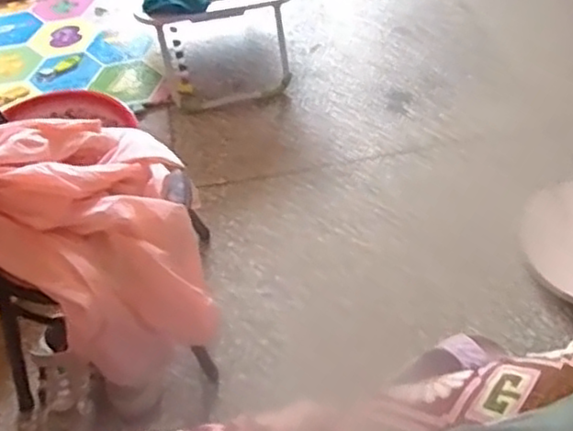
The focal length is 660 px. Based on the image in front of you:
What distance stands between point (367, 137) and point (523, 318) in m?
0.536

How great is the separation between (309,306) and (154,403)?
31.4cm

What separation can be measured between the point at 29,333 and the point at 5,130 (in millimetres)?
398

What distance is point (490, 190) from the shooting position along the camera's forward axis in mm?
1319

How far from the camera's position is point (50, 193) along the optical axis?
936 millimetres

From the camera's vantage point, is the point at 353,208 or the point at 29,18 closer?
the point at 353,208

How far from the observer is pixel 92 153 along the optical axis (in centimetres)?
102.2

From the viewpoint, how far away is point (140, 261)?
0.930m

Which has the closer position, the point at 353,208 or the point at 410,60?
the point at 353,208

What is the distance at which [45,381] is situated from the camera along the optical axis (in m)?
1.108

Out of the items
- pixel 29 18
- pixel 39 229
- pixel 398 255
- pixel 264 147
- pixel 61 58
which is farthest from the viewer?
pixel 29 18

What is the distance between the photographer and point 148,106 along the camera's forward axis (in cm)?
158.0

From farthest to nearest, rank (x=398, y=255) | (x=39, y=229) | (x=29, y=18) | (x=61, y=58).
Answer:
(x=29, y=18) > (x=61, y=58) > (x=398, y=255) > (x=39, y=229)

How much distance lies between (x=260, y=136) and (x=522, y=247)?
2.078 ft

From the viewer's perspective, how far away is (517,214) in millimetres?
1262

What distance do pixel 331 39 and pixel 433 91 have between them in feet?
1.071

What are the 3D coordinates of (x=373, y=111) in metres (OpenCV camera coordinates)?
(0.205, -0.245, 1.544)

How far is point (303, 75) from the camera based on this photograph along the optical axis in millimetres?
1631

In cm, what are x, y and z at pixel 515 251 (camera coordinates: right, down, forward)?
(42.1, 6.4, 122.3)

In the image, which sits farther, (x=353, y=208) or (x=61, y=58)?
(x=61, y=58)

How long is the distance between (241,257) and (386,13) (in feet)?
2.827

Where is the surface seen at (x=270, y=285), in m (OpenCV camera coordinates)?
(-0.029, 0.129, 1.271)

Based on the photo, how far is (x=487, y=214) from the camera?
1.286 metres
